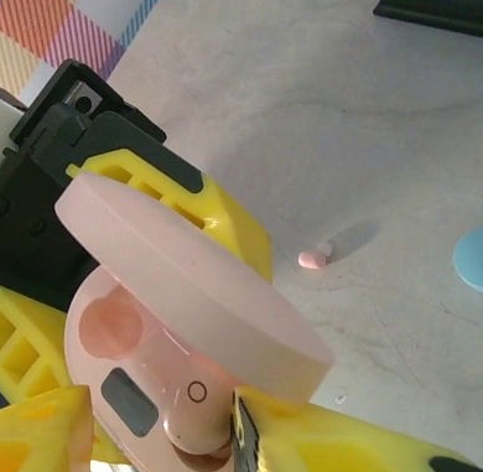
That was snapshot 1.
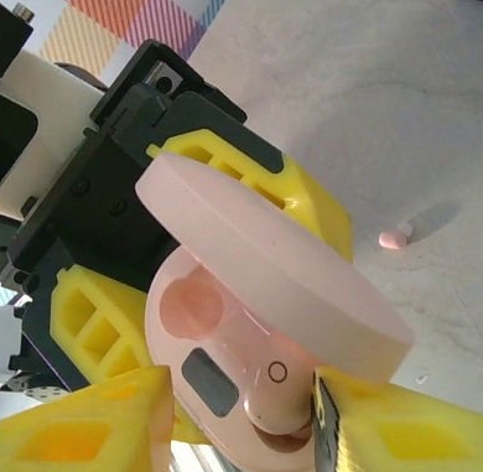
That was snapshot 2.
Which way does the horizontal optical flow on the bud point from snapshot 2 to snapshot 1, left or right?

Left

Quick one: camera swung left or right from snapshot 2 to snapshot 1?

Right

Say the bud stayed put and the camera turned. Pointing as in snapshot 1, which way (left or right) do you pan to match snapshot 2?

Left

